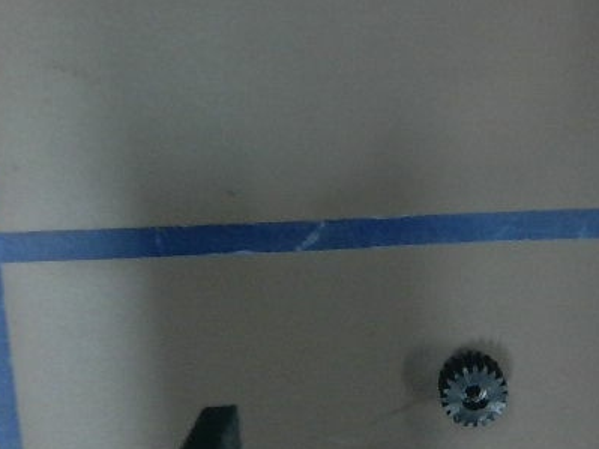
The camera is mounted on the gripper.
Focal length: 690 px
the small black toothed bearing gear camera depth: 23.0 centimeters
